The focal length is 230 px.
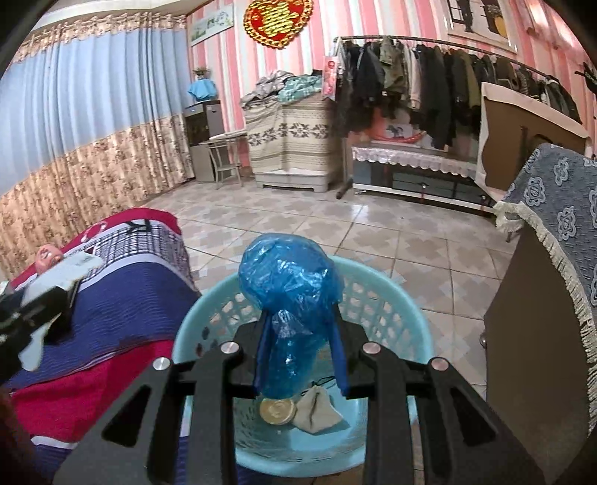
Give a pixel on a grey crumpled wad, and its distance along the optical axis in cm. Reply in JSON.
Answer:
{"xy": [317, 409], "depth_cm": 29.7}

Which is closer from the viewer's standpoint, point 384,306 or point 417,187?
point 384,306

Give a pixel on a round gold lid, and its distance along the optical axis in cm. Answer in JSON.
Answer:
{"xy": [278, 410], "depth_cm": 30.7}

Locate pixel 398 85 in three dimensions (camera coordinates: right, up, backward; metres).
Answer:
(0.679, 1.092, -1.195)

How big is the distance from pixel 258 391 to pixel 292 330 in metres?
0.037

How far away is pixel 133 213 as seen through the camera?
459 millimetres

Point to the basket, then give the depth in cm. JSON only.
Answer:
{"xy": [392, 295], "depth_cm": 23.7}

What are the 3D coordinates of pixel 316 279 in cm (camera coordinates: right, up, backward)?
(0.8, -1.5, -10.0)

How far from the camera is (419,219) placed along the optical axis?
1.418m

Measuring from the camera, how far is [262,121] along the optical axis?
1771 mm

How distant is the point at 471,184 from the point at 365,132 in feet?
3.318

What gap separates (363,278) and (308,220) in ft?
4.119

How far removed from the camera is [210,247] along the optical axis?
131.6 centimetres

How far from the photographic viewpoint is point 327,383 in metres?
0.340

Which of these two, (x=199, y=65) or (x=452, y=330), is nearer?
(x=452, y=330)

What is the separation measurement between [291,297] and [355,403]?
0.343 metres

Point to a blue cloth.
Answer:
(552, 224)

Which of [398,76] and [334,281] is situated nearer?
[334,281]

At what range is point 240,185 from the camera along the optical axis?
7.675ft

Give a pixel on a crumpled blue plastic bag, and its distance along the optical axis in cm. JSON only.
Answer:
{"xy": [287, 280], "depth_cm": 10.0}

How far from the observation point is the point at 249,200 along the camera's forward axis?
6.344 feet

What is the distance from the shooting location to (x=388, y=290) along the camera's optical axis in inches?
9.51
